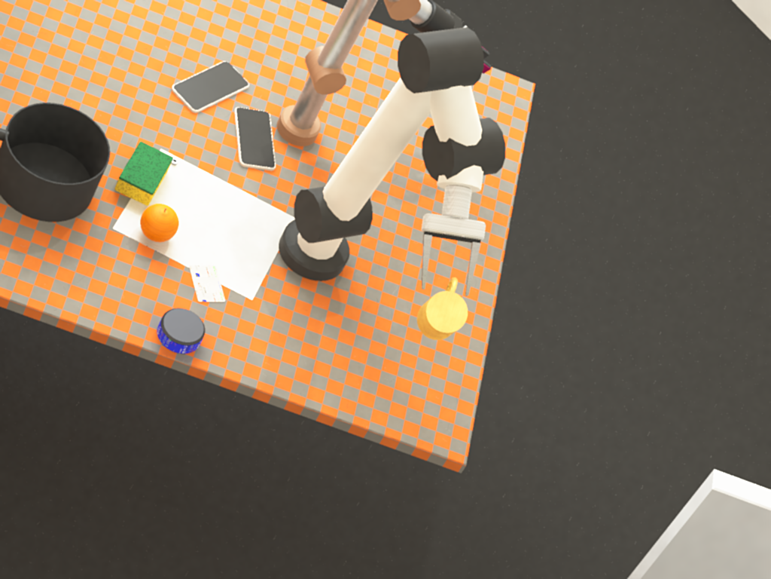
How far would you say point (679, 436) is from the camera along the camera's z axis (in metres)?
6.06

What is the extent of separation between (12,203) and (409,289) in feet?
2.62

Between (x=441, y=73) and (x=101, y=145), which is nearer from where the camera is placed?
(x=441, y=73)

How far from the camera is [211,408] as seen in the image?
18.411ft

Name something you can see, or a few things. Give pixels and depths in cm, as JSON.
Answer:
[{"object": "mug", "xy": [443, 314], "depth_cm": 436.7}, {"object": "sponge", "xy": [144, 173], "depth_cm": 473.7}]

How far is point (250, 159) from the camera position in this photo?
16.084ft

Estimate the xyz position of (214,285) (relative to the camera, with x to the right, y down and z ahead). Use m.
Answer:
(-0.325, -0.008, 4.678)

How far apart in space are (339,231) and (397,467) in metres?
1.14

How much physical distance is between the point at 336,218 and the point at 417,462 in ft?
3.93

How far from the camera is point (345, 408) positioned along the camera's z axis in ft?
15.12

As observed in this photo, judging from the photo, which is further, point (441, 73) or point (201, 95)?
point (201, 95)

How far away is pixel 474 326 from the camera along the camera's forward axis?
15.903 ft

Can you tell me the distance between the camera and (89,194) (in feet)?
15.18

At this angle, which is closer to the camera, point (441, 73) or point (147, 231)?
point (441, 73)

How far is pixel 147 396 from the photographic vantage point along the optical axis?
557.2cm

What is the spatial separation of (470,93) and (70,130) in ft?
2.72

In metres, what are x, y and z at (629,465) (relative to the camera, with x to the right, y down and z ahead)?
(0.587, 0.424, 5.942)

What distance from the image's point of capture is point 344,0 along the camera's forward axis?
21.681 ft
